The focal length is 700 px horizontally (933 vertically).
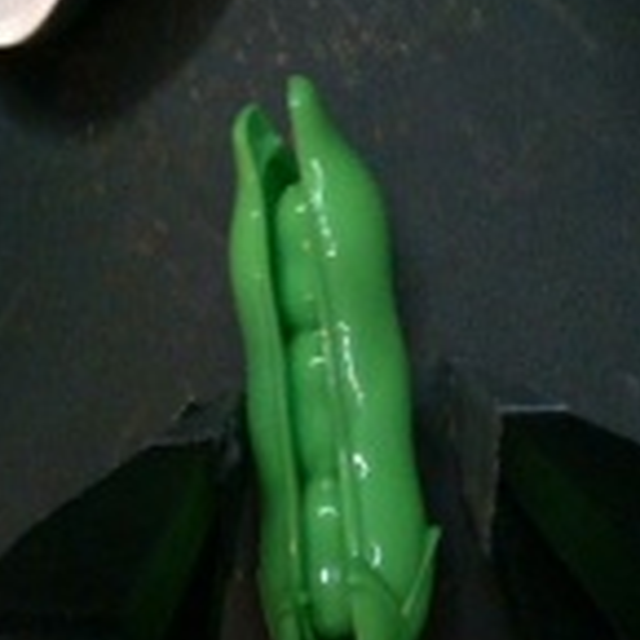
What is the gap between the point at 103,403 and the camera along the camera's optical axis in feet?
0.482

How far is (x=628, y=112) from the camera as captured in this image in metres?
0.131

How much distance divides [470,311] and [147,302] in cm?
6.7

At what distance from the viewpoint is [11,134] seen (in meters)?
0.154

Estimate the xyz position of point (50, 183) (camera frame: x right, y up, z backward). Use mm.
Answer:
(-60, 23, -153)

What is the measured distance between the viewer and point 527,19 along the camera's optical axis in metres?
0.137

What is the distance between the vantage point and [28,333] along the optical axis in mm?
151

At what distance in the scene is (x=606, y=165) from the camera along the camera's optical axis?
0.132m

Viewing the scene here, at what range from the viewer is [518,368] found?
0.132m

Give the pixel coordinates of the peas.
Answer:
(324, 386)

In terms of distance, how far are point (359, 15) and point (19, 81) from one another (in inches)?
3.00

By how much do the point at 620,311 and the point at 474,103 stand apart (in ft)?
0.135

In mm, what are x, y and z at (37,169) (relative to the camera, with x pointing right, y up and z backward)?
(-63, 25, -153)

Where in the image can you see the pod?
(359, 364)

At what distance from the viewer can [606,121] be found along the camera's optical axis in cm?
13.2
